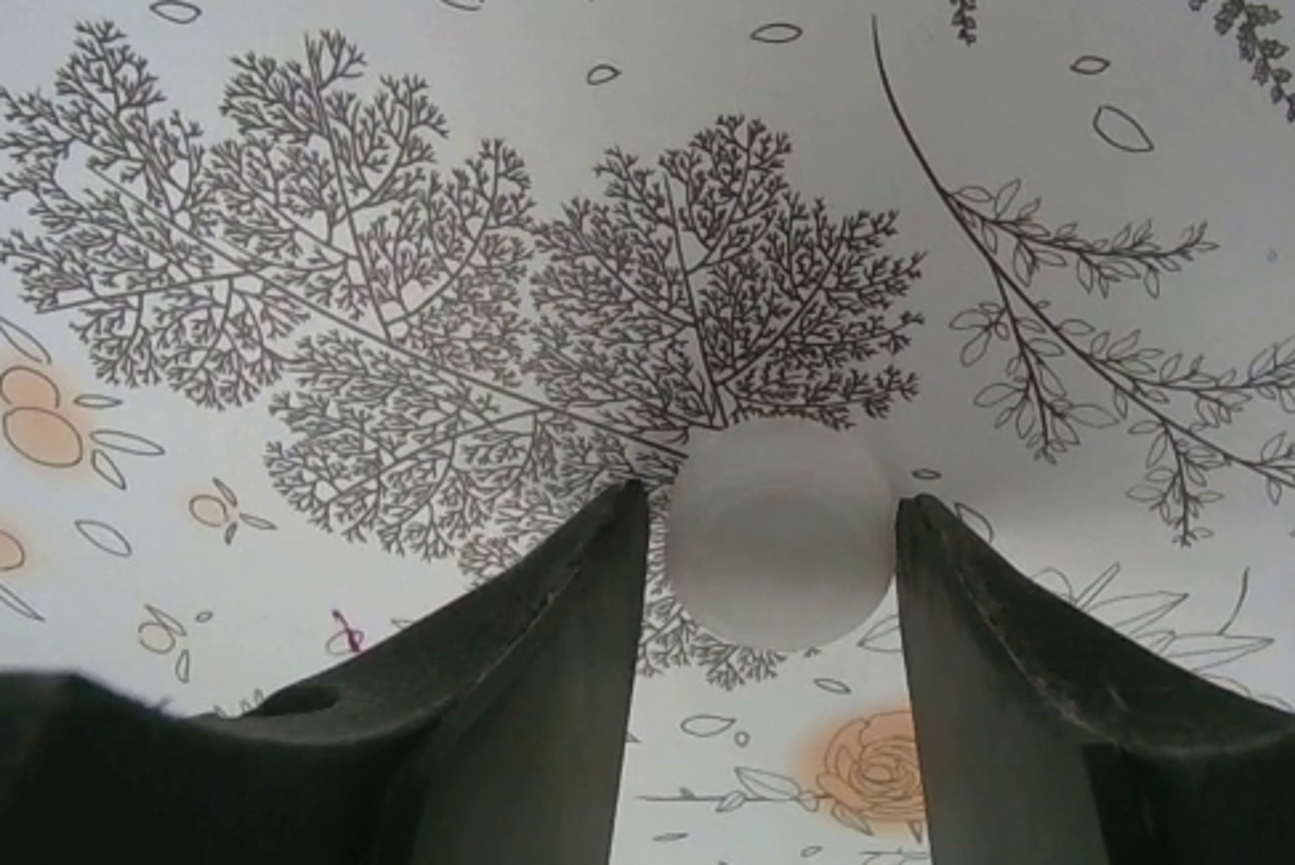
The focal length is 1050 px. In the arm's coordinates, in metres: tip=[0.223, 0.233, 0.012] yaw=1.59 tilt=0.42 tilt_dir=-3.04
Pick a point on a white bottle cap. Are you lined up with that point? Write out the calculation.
White bottle cap: pixel (783, 507)
Where the gripper would land: (766, 511)
Offset right in the picture ~ 0.003 m
Offset up in the picture ~ 0.005 m
Picture right, in the arm's axes = (cos(yaw), sin(yaw)) = (cos(1.59), sin(1.59)) = (-0.019, 1.000)
Picture up, in the arm's axes = (-sin(yaw), cos(yaw)) = (-1.000, -0.019)
Move = offset right * picture right + offset up * picture up = 0.003 * (-0.019, 1.000) + 0.005 * (-1.000, -0.019) = (-0.005, 0.003) m
Target = tip + move = (0.223, 0.233) + (-0.005, 0.003) = (0.218, 0.236) m
Distance to move = sqrt((-0.005)**2 + 0.003**2) = 0.006 m
Lined up (within 0.02 m)? 0.006 < 0.02, so yes
